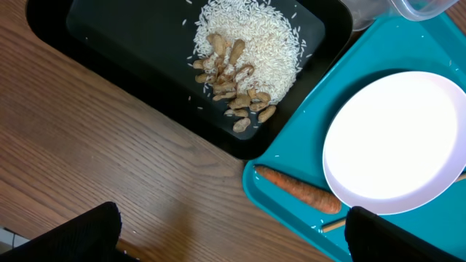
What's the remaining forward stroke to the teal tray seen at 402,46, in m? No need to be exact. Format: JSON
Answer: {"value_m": 0.22}
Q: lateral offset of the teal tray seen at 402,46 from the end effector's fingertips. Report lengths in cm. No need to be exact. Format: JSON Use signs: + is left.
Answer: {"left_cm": -20}
